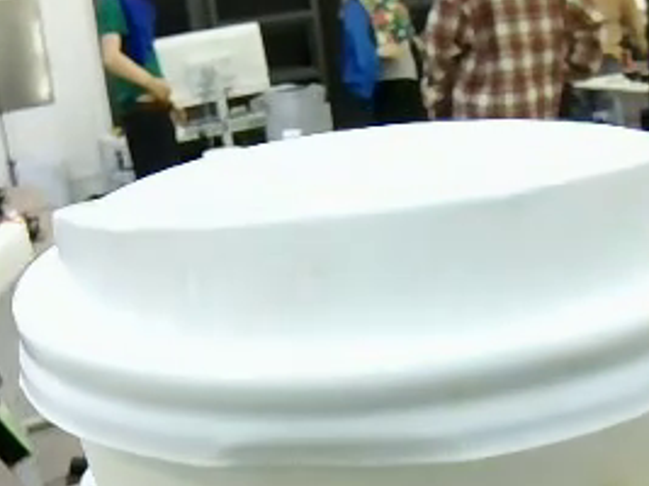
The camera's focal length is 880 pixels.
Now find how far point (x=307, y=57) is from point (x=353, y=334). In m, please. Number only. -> 6.56
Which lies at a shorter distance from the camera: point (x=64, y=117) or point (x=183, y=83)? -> point (x=183, y=83)
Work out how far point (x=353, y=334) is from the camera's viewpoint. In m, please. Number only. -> 0.06
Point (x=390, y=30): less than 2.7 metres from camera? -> no
